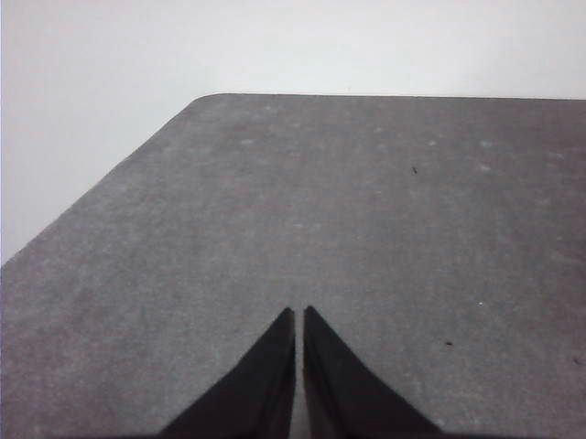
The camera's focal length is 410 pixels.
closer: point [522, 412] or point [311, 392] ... Point [311, 392].
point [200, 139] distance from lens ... 55cm.
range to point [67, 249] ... 35cm.
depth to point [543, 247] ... 34cm.
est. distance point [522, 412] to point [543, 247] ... 17cm.
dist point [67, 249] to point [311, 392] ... 32cm.
